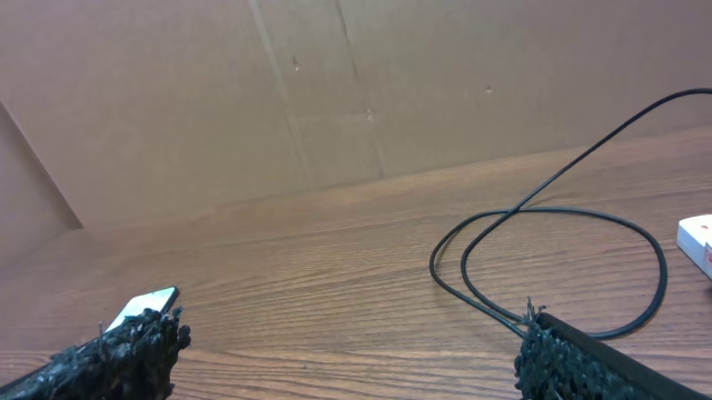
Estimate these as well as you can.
What is the depth value of the white adapter (cm)?
=> 29.8
Is the white adapter leftward or rightward of the gripper?
=> right
